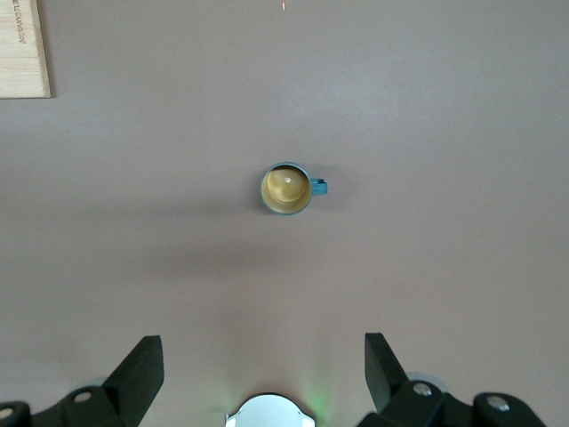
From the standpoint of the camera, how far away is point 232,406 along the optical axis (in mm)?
732

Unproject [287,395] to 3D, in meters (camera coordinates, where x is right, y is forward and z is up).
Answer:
(0.002, 0.721, -0.381)

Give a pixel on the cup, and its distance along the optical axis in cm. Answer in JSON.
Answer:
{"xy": [286, 189], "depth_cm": 62.3}

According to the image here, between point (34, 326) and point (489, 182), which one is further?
point (34, 326)

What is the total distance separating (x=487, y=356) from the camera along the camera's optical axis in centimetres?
68.3

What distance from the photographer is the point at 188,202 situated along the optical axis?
64.2 centimetres

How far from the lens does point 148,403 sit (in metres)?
0.133

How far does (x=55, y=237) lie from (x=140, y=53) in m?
0.387

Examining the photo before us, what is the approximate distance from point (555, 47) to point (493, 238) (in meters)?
0.333

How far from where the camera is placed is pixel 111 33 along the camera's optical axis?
58.5cm

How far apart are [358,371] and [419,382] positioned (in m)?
0.660

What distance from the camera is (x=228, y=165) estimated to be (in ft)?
2.051

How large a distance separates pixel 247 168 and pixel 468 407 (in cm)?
55.6

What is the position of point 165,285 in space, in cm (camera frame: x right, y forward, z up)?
(-23.9, 67.9, -13.9)

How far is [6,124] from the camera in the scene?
624 mm

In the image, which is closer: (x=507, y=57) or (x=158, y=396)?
(x=507, y=57)

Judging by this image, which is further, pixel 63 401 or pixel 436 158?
pixel 436 158

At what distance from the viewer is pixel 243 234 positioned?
65.1 centimetres
